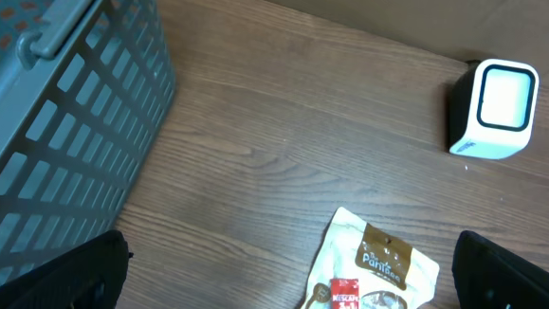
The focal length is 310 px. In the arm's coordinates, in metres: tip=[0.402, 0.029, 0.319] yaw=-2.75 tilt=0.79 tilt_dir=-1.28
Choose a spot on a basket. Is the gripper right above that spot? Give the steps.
Basket: at (78, 84)
Where the gripper would land: (260, 245)
Gap right in the picture ≈ -0.135 m
Gap up in the picture ≈ 0.105 m
Picture right, in the arm's axes = (cos(yaw), sin(yaw)) = (cos(-2.75), sin(-2.75)) = (-0.924, -0.382)
Picture up, in the arm's axes = (-sin(yaw), cos(yaw)) = (0.382, -0.924)
Move = gap right × picture right + gap up × picture up = -0.135 × (-0.924, -0.382) + 0.105 × (0.382, -0.924) = (0.165, -0.045) m
Target = tip + move = (0.402, 0.029) + (0.165, -0.045) = (0.567, -0.016) m
Distance to move = √(0.165² + (-0.045)²) = 0.171 m
Lined up (within 0.02 m)? 0.171 ≥ 0.02, so no
